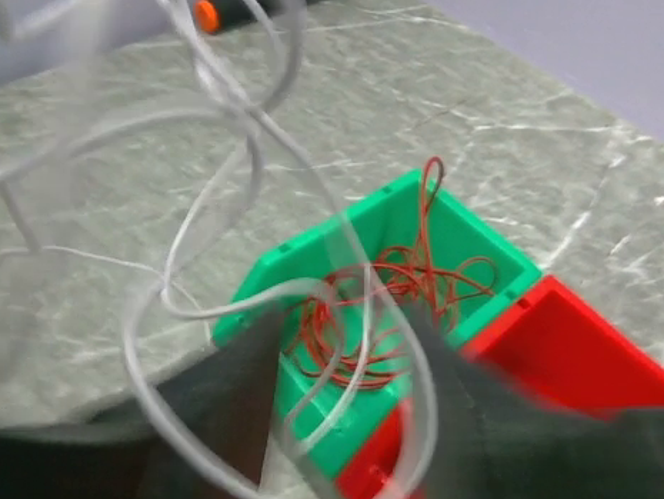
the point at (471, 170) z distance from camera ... 53 cm.
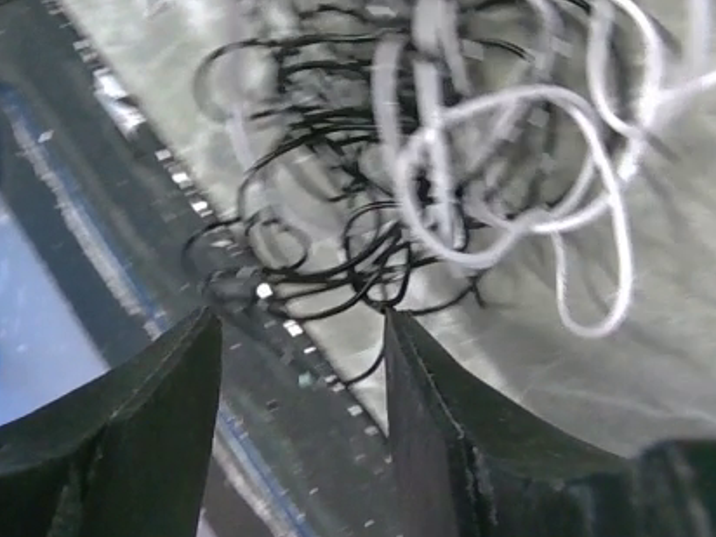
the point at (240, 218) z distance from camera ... 22 cm.
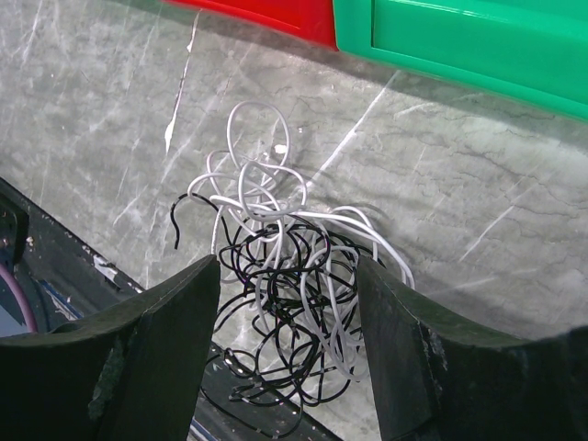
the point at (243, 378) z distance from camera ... 23 cm.
